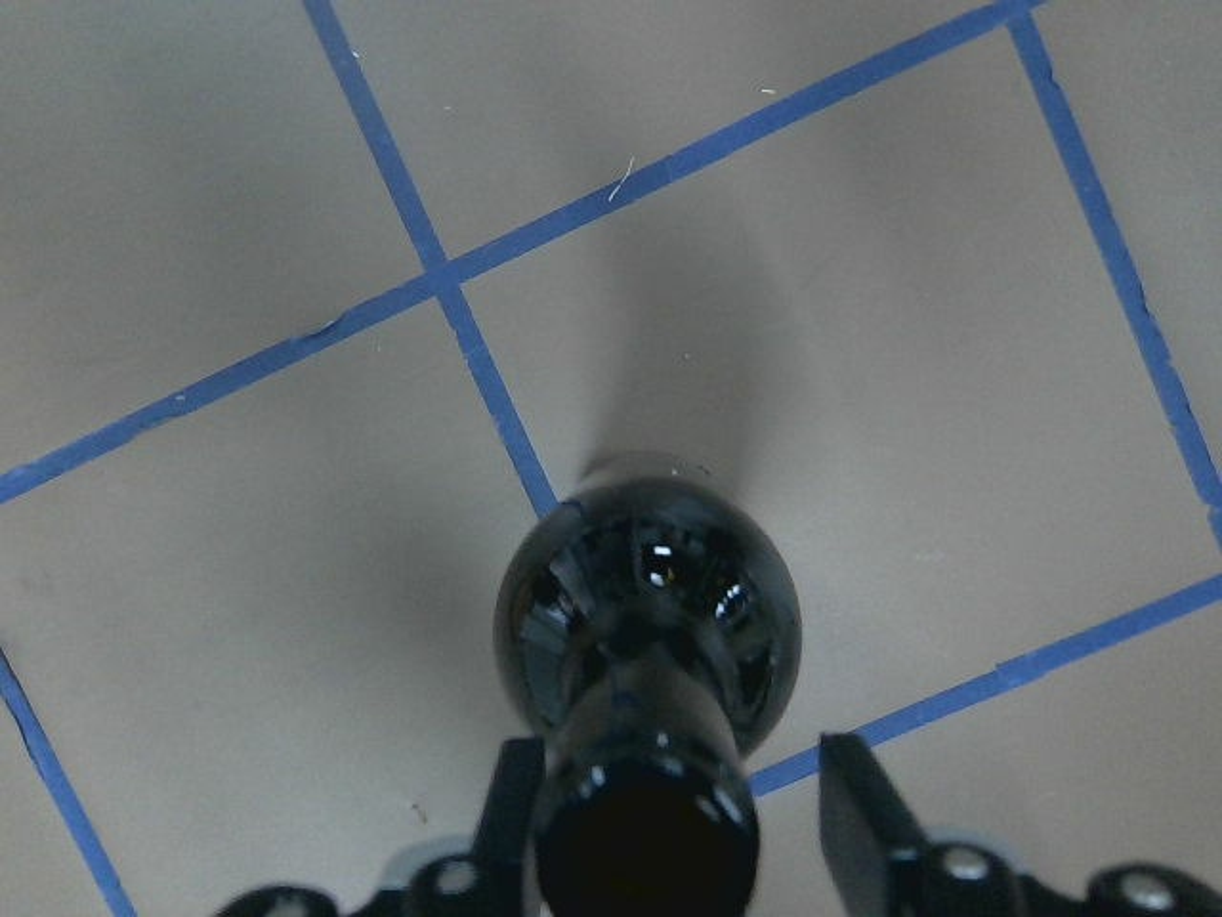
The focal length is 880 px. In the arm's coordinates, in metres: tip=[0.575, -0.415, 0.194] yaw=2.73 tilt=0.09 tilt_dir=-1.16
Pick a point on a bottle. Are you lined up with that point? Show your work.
Bottle: at (642, 629)
Where the gripper would land: (682, 784)
Offset right in the picture ≈ -0.007 m
Offset up in the picture ≈ 0.026 m
Picture right, in the arm's axes = (cos(yaw), sin(yaw)) = (cos(2.73), sin(2.73)) = (-0.916, 0.400)
Picture up, in the arm's axes = (-sin(yaw), cos(yaw)) = (-0.400, -0.916)
Move = offset right × picture right + offset up × picture up = -0.007 × (-0.916, 0.400) + 0.026 × (-0.400, -0.916) = (-0.004, -0.027) m
Goal = tip + move = (0.575, -0.415) + (-0.004, -0.027) = (0.571, -0.442) m
Length of the move = √((-0.004)² + (-0.027)²) = 0.027 m
Lined up (within 0.02 m)? 0.027 ≥ 0.02, so no
